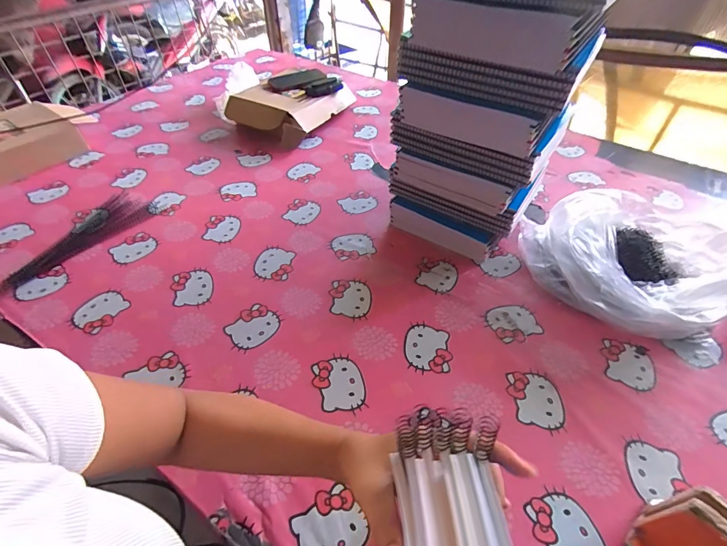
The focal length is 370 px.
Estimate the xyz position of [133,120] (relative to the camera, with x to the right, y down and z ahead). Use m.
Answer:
(-0.663, -0.438, 1.081)

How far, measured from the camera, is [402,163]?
675 mm

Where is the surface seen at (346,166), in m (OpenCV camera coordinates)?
(-0.042, -0.266, 0.942)

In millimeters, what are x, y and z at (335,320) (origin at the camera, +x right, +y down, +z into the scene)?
(-46, 79, 619)

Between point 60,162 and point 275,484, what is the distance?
94.2 centimetres

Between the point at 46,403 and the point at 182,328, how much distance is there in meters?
0.416

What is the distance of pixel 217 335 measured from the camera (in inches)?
23.50

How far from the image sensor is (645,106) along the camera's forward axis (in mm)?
1439

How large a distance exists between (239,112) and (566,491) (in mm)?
1069

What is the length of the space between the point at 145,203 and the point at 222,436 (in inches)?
26.41

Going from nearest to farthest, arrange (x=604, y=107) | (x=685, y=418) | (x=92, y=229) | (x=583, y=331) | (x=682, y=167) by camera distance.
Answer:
(x=685, y=418), (x=583, y=331), (x=92, y=229), (x=682, y=167), (x=604, y=107)

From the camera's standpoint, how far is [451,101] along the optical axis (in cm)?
55.5

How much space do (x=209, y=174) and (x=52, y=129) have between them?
0.395 meters

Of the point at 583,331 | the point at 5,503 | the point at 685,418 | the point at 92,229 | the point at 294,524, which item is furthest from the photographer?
the point at 92,229

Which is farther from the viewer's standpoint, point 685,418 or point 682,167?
point 682,167

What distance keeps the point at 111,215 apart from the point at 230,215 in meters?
0.257

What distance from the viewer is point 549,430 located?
500mm

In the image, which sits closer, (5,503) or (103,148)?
(5,503)

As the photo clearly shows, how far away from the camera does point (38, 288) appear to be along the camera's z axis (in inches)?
25.61

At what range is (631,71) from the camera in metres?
1.380

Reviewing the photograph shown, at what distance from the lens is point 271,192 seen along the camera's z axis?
0.863 m

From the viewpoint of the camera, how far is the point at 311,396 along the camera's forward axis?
0.526 metres

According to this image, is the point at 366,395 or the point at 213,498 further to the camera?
the point at 366,395
